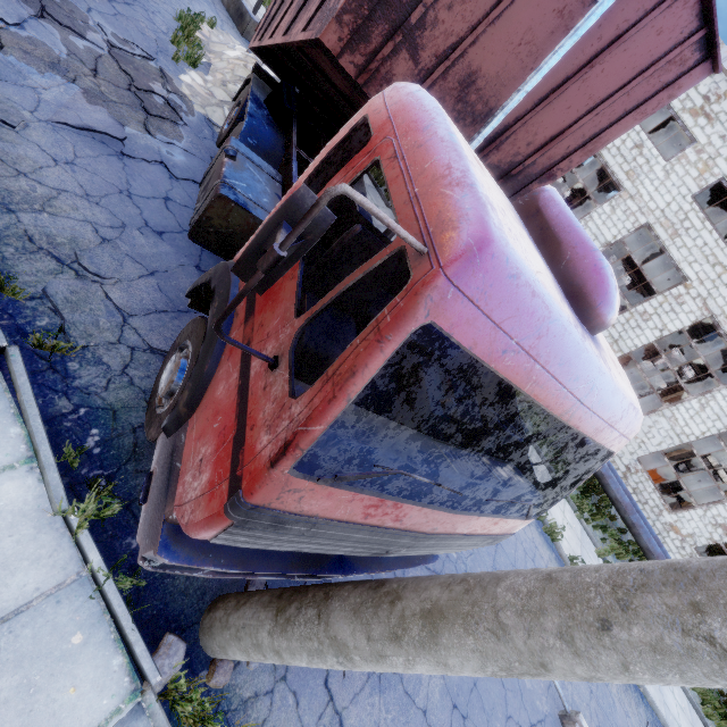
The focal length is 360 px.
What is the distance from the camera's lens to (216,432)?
7.00ft

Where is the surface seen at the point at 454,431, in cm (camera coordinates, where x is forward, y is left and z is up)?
(389, -98, -72)

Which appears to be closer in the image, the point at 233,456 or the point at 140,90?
the point at 233,456

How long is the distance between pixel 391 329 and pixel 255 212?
3665 mm

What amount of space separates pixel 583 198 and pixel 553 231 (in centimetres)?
3496

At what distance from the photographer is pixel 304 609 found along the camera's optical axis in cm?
260

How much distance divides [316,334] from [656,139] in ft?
103

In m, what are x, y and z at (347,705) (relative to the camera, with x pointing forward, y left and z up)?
(3.86, 0.18, -3.64)

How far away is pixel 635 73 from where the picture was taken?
148 inches

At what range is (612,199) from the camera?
607 inches

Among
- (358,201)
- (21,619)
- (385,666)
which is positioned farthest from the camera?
(21,619)

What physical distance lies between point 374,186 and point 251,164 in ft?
32.7

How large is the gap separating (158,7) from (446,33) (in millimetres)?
8838

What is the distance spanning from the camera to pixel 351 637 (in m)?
2.26

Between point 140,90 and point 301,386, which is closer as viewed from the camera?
point 301,386

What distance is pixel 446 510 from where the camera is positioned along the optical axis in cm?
239

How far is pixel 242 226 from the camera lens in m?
4.45

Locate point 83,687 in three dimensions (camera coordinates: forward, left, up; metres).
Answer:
(2.60, 2.00, -2.32)

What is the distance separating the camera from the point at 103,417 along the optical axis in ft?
11.5

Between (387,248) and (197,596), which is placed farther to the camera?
(197,596)

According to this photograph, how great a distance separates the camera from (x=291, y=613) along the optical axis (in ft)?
8.71

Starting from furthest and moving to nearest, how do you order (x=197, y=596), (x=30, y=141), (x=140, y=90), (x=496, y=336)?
(x=140, y=90), (x=30, y=141), (x=197, y=596), (x=496, y=336)

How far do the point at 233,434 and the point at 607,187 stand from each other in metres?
37.7
